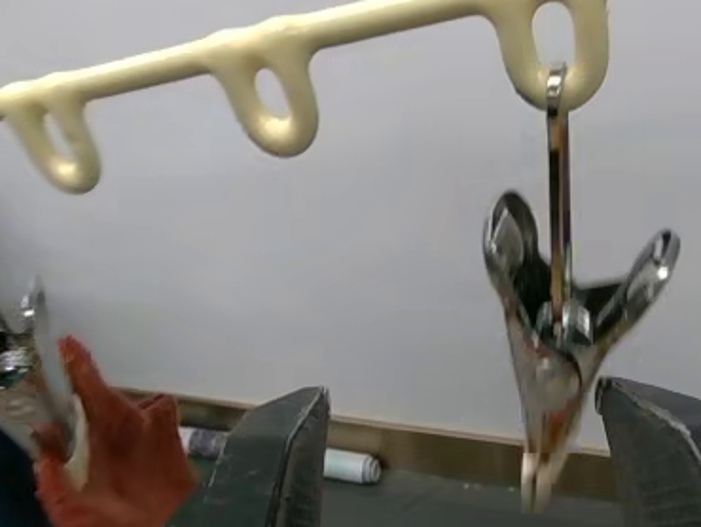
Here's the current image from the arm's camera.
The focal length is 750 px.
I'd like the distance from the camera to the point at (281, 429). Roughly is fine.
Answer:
0.08 meters
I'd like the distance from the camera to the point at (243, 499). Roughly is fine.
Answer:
0.07 meters
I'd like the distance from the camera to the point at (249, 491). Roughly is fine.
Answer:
0.07 meters
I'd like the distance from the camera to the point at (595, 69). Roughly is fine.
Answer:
0.13 meters
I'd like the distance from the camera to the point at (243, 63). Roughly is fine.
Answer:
0.15 meters
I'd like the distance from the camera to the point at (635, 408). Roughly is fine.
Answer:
0.09 meters
